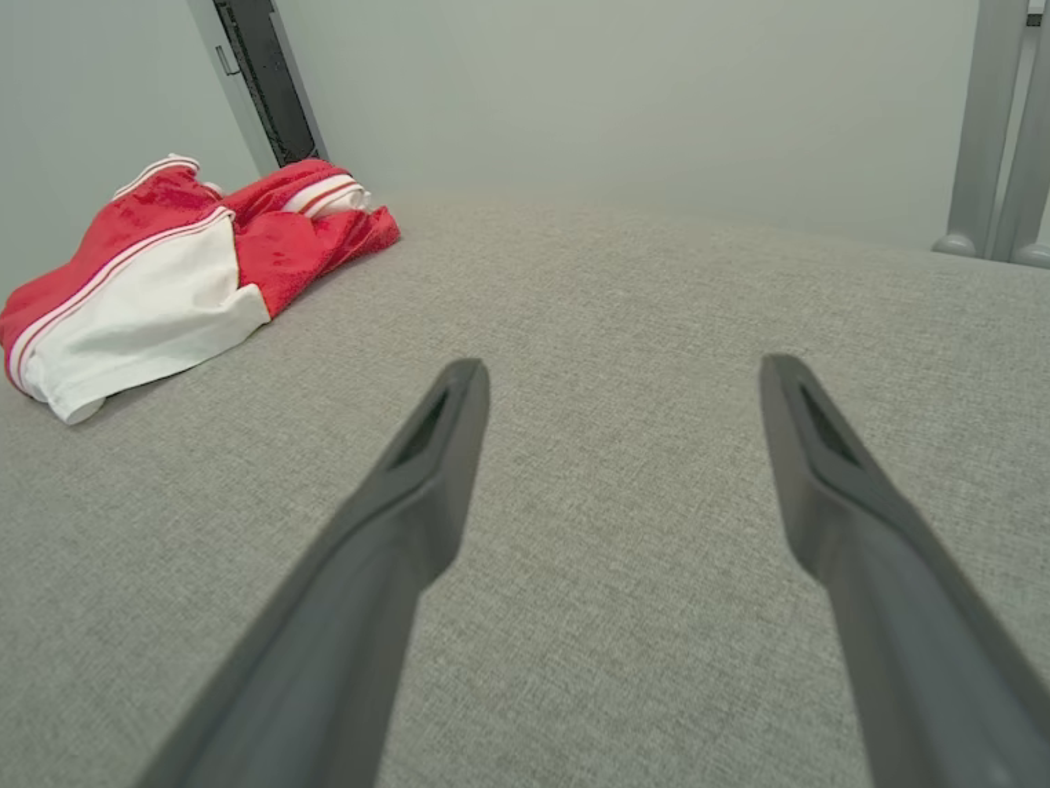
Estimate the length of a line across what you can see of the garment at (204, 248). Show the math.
Actual size: about 22.6 cm
Edges: (6, 376), (333, 165)
Apparent size = sqrt((333 - 6)^2 + (376 - 165)^2) = 389 px
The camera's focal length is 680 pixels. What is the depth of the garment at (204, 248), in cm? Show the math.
Distance from the camera = focal length * actual size / apparent size = 680 * 22.6 / 389 = 39.5 cm
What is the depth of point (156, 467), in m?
0.298
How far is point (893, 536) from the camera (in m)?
0.075
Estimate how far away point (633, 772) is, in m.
0.167
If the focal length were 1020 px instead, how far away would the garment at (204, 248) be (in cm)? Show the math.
Distance from the camera = focal length * actual size / apparent size = 1020 * 22.6 / 389 = 59.3 cm
